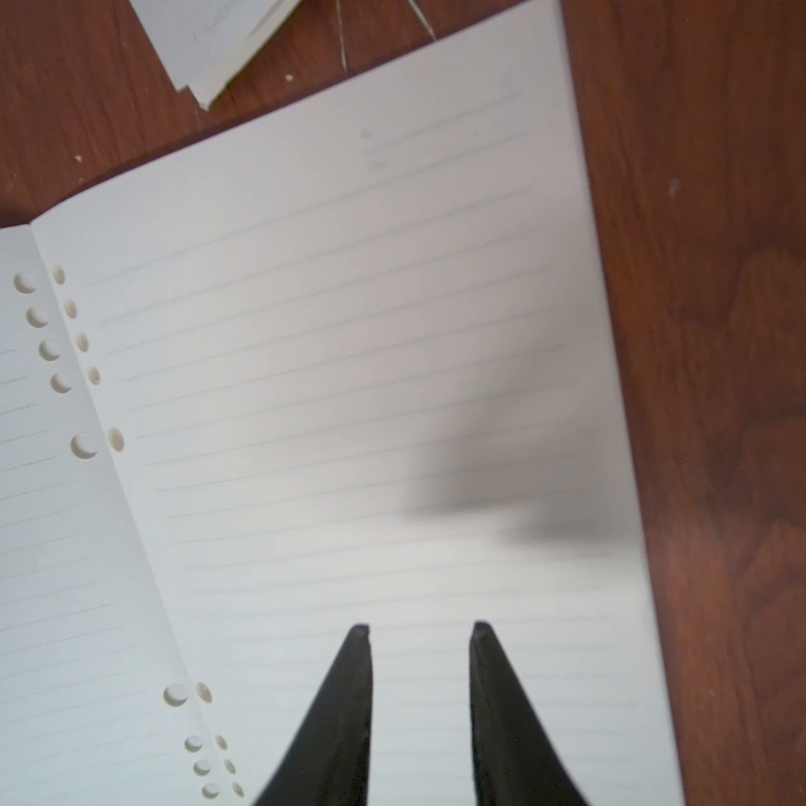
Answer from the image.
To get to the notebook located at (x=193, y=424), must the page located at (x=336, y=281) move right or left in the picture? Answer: Left
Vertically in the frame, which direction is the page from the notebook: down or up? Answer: Up
